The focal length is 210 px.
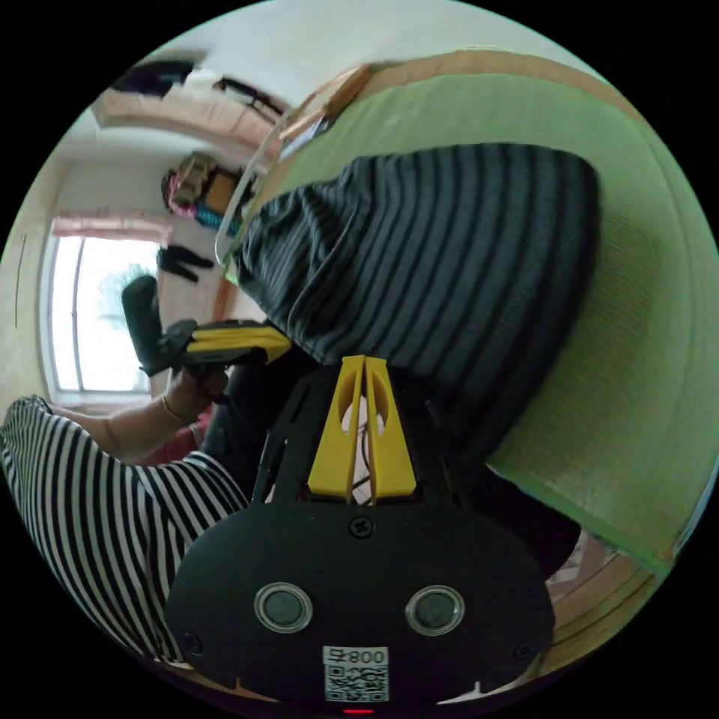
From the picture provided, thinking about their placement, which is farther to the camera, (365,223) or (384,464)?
(365,223)

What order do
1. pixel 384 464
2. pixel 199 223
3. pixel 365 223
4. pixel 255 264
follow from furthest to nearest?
pixel 199 223
pixel 255 264
pixel 365 223
pixel 384 464

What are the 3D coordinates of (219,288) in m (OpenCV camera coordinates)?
(-1.919, -1.013, 2.332)

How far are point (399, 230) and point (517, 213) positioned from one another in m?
0.127

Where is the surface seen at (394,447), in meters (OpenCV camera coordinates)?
(0.011, 0.030, 0.072)

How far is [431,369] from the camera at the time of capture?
185mm

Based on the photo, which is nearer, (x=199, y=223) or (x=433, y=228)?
(x=433, y=228)

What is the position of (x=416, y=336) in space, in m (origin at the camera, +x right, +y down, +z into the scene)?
(0.051, -0.027, 0.198)

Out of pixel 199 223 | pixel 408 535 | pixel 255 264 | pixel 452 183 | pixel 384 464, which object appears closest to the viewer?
pixel 408 535

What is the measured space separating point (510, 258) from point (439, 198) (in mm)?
100

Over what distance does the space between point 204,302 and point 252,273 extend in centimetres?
273.7

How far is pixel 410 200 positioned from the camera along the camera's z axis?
193 millimetres

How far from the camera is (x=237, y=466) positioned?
282 mm

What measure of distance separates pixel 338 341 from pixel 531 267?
0.215 meters

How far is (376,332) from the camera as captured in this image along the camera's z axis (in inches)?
8.96

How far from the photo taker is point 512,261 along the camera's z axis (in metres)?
0.142

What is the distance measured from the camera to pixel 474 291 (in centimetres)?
16.5

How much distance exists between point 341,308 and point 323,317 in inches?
1.03

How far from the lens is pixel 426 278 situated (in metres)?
0.193

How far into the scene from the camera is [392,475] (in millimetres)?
63

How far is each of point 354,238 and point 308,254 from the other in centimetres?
10.1

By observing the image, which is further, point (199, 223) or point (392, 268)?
point (199, 223)

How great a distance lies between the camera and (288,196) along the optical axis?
37.1 centimetres
